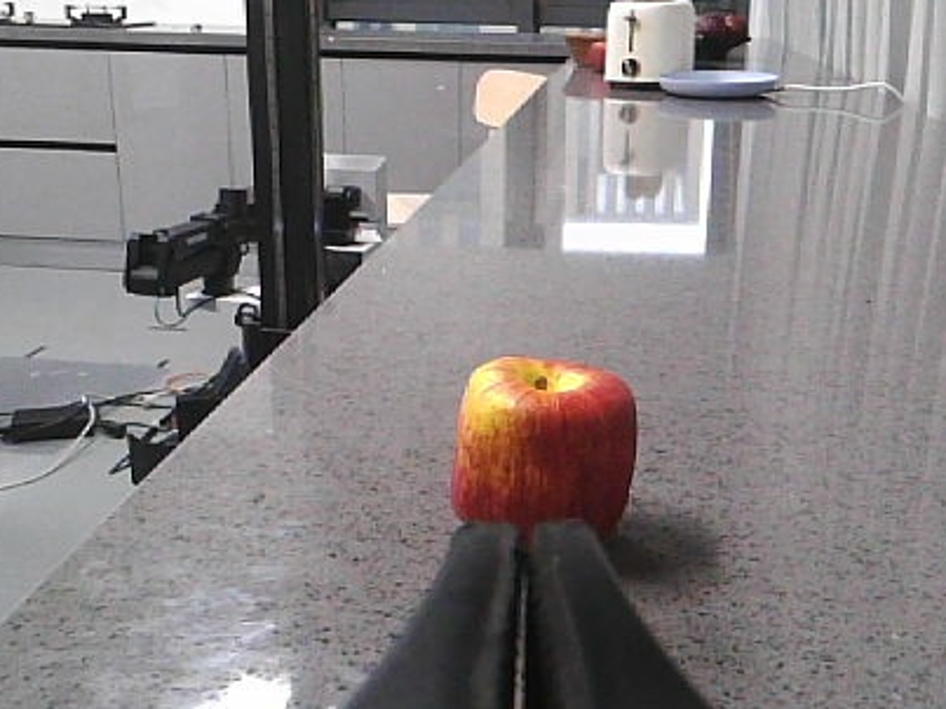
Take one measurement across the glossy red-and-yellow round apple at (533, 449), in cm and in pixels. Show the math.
Physical span ≈ 6.3 cm
Edges: (455, 442), (635, 459)
Apparent span = √((635 − 455)² + (459 − 442)²) = 181 px
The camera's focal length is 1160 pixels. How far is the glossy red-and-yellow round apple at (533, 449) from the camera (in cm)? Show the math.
Distance from the camera = focal length × physical span ÷ apparent span = 1160 × 6.3 ÷ 181 = 40.4 cm
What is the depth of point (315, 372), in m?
0.620
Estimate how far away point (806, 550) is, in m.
0.428
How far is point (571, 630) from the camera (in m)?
0.096
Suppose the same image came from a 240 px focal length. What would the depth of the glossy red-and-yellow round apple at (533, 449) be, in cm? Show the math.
Distance from the camera = focal length × physical span ÷ apparent span = 240 × 6.3 ÷ 181 = 8.4 cm
